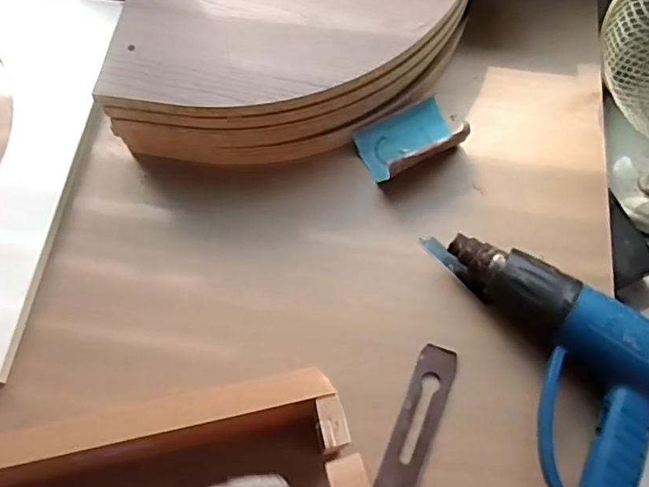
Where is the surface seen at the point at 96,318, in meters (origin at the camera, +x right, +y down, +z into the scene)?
(-0.235, 0.077, 0.600)

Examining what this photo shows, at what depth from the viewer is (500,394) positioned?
0.580 m

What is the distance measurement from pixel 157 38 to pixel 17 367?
363 millimetres

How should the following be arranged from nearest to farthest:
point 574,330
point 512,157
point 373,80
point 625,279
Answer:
1. point 574,330
2. point 373,80
3. point 512,157
4. point 625,279

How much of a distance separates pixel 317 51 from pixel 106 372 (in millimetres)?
392

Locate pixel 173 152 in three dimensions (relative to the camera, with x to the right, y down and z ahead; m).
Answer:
(-0.164, -0.099, 0.626)

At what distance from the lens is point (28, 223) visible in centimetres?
61.3

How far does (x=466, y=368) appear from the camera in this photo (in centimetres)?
59.0

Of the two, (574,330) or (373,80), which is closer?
(574,330)

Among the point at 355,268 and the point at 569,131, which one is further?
the point at 569,131

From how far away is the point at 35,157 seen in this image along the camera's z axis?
642 mm

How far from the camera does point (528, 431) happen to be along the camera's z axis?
1.858 ft

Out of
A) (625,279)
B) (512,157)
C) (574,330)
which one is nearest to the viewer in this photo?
(574,330)

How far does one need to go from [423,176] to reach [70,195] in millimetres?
398

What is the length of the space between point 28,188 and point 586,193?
61.8 centimetres

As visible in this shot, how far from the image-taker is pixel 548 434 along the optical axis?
539 millimetres

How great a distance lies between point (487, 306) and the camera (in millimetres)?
607

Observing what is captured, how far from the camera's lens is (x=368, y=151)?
671mm

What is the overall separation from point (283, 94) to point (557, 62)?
38.0 cm

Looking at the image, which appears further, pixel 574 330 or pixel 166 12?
pixel 166 12

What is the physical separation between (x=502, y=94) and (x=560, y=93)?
0.073 meters

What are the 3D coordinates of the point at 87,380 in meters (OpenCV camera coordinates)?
(-0.235, 0.136, 0.582)

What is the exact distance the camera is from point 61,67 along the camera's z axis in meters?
0.700
